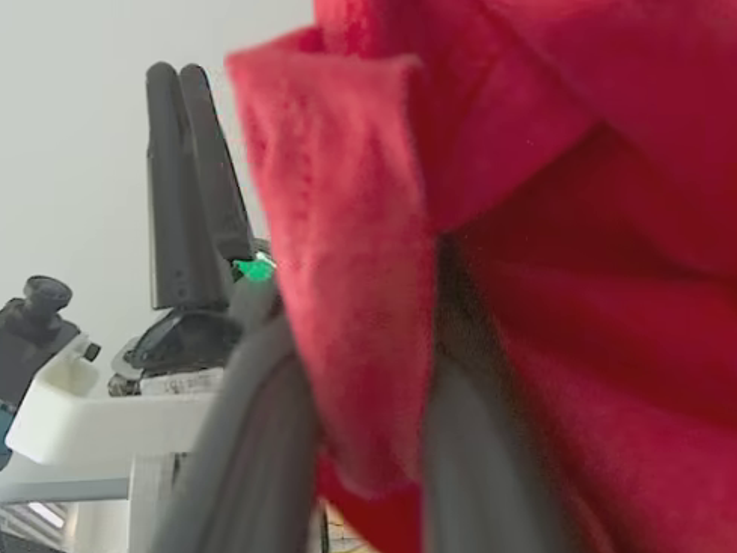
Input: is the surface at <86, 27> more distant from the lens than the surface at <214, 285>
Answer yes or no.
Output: Yes.
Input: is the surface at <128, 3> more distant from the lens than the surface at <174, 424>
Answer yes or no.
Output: Yes.
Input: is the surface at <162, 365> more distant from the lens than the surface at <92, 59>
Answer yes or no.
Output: No.
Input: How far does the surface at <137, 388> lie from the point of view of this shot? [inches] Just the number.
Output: 10.1
